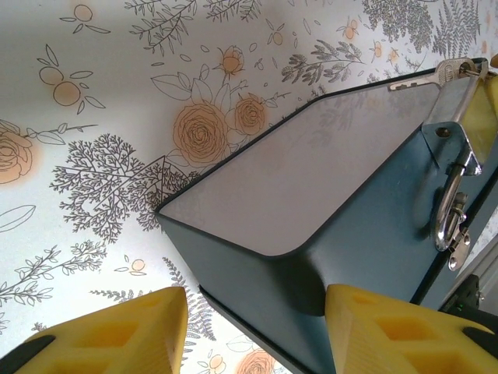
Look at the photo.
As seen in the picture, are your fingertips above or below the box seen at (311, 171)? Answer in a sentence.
The fingertips appear below the box seen at (311, 171) in the picture.
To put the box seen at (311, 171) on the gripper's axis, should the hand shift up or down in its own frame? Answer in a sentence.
To aim directly at the box seen at (311, 171), the end effector must shift, in its own frame, up.
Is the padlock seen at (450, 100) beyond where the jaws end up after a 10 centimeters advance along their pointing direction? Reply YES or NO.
NO
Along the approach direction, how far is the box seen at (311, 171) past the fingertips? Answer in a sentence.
In the pointing direction, the distance still to close between the jaws and the box seen at (311, 171) is 4.8 centimeters.
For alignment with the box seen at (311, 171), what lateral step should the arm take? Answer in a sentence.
In the left-right direction, the box seen at (311, 171) is displaced from the claw by 2.3 centimeters right.
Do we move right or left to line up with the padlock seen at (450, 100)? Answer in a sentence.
Horizontally, the padlock seen at (450, 100) is offset from the gripper to the right.
